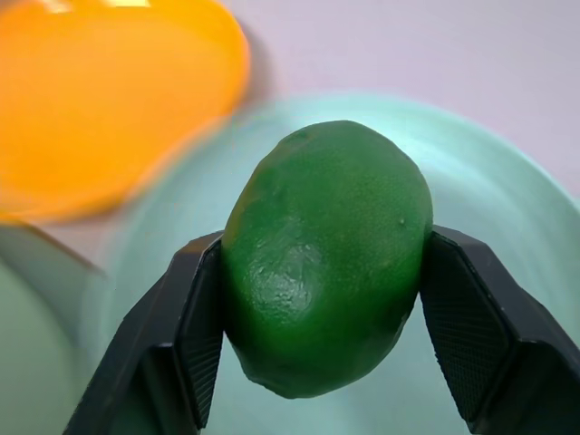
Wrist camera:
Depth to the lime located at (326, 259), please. Approximately 72 mm
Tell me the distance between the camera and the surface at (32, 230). Approximately 171 mm
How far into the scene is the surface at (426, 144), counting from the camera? Approximately 180 mm
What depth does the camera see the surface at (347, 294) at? Approximately 71 mm
